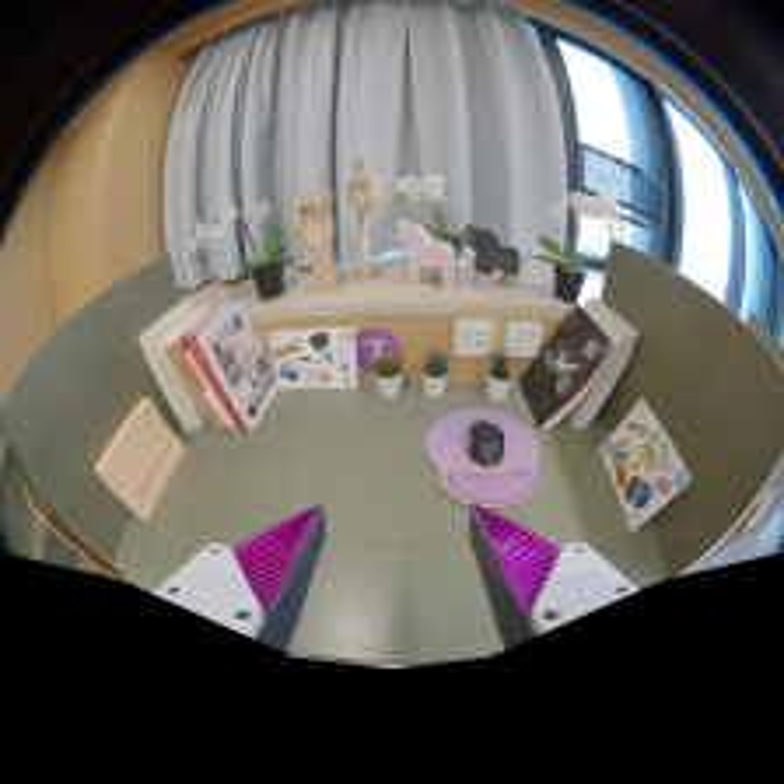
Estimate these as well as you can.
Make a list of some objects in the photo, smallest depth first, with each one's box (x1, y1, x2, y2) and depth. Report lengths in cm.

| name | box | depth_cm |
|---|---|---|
| book | [570, 301, 640, 430] | 45.2 |
| purple mouse pad | [424, 410, 539, 508] | 48.8 |
| book | [136, 301, 206, 430] | 49.3 |
| black computer mouse | [469, 420, 504, 466] | 52.5 |
| book | [186, 301, 276, 430] | 56.5 |
| wooden hand model | [290, 192, 336, 294] | 57.0 |
| book | [518, 304, 612, 427] | 58.1 |
| small potted plant | [532, 238, 584, 304] | 58.5 |
| wooden mannequin figure | [346, 158, 388, 276] | 61.4 |
| white potted orchid | [396, 175, 466, 252] | 61.6 |
| black horse figurine | [466, 224, 522, 276] | 62.7 |
| pink horse figurine | [396, 220, 455, 287] | 63.5 |
| white potted orchid | [192, 200, 287, 298] | 65.5 |
| small potted plant | [486, 350, 514, 399] | 66.8 |
| small potted plant | [374, 354, 402, 399] | 67.4 |
| small potted plant | [424, 354, 448, 396] | 67.8 |
| purple round sign | [357, 329, 402, 371] | 69.3 |
| book | [270, 326, 357, 388] | 70.6 |

